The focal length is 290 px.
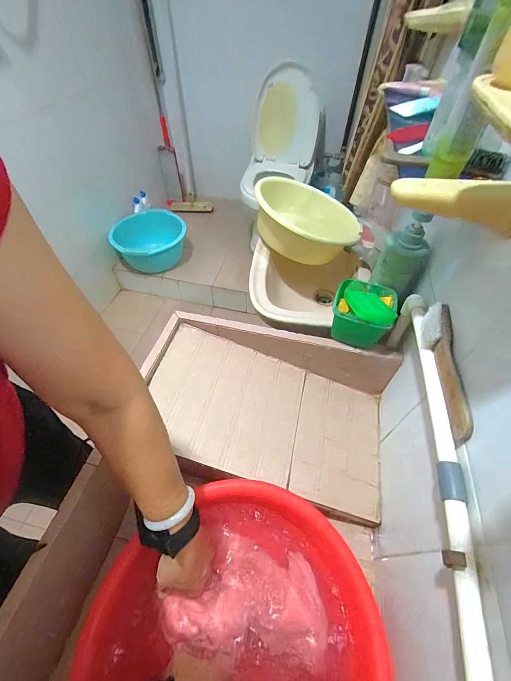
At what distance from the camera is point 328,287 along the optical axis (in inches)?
35.89

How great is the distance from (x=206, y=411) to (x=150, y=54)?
6.123 feet

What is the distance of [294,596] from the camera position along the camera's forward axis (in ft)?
1.474

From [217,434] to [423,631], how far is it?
15.98 inches

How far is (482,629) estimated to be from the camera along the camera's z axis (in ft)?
0.846

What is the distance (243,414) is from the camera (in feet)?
1.913

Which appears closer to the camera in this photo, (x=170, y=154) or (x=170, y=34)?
(x=170, y=34)

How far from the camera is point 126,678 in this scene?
0.361 m

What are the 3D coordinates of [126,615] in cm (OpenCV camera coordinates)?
(-17.5, 37.3, 39.7)

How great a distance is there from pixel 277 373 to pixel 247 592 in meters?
0.376

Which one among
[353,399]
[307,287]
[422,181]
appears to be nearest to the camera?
[422,181]

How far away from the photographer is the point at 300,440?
58.1 centimetres

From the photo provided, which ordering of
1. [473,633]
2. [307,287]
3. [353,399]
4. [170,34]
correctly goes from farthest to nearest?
1. [170,34]
2. [307,287]
3. [353,399]
4. [473,633]

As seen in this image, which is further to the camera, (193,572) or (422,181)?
(193,572)

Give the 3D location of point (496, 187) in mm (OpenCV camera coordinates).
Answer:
(274, -174, 332)

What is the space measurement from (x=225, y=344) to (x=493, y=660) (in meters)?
0.549

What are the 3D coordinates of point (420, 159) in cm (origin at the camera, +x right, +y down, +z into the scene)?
(22.9, -25.1, 40.6)

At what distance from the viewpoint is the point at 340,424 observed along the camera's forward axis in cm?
62.3

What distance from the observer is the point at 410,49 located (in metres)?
0.842

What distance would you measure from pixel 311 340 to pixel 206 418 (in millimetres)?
258

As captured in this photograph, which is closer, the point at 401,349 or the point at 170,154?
the point at 401,349

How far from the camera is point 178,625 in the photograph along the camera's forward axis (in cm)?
40.8

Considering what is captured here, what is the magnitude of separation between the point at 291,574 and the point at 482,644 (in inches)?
10.98
